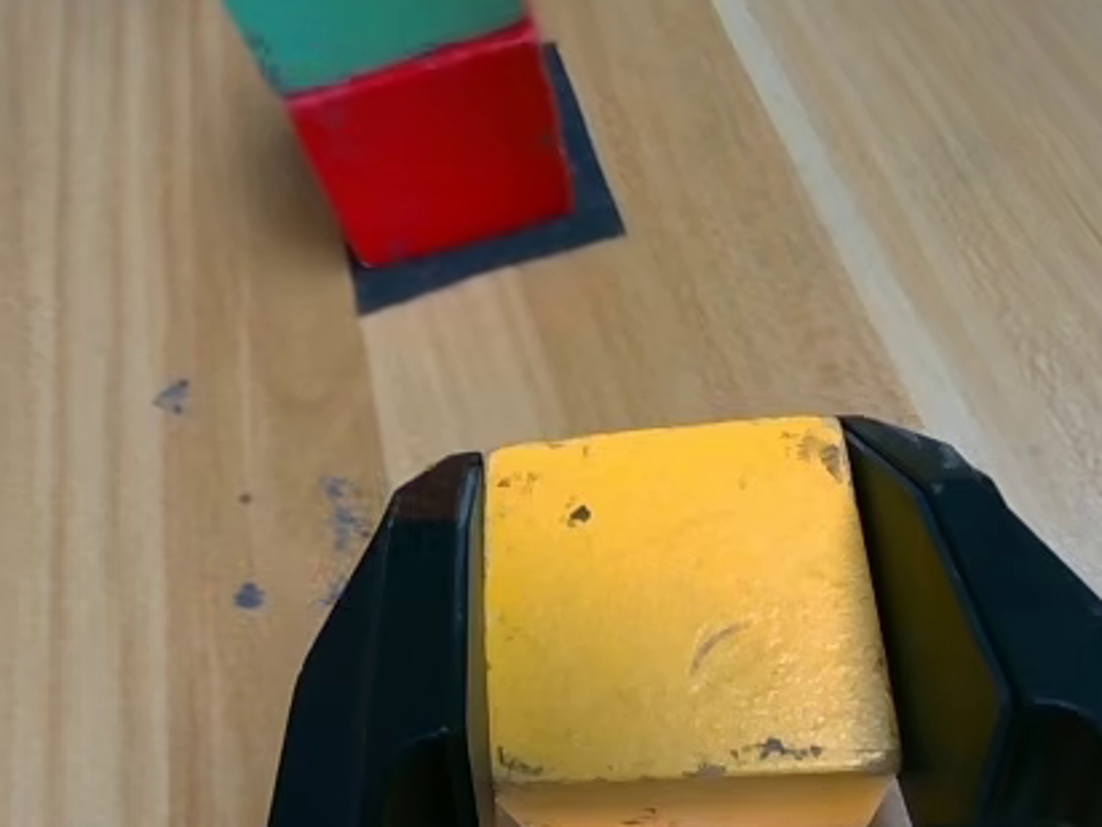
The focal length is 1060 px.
With the gripper opened to 77 mm, will the red block at x=434, y=153 fit between the fingers? Write 1 for yes and 0 for no.
1

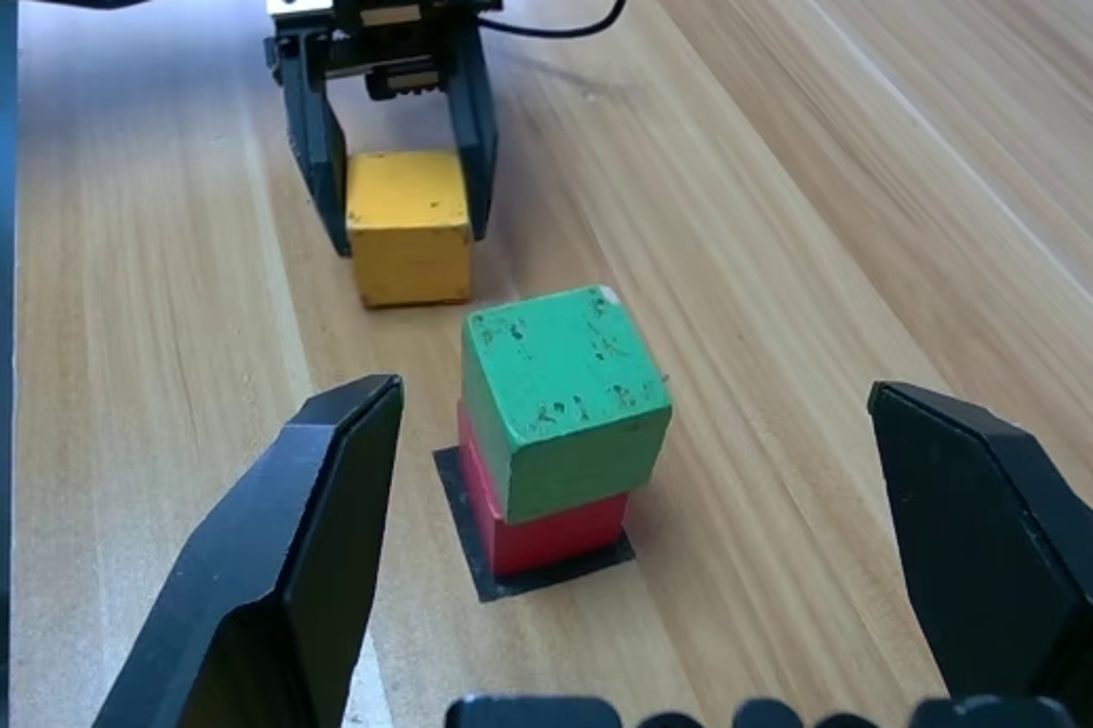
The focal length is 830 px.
With the gripper opened to 60 mm, will the yellow block at x=407, y=221 fit between the fingers? Write 1 for yes and 0 for no.
1

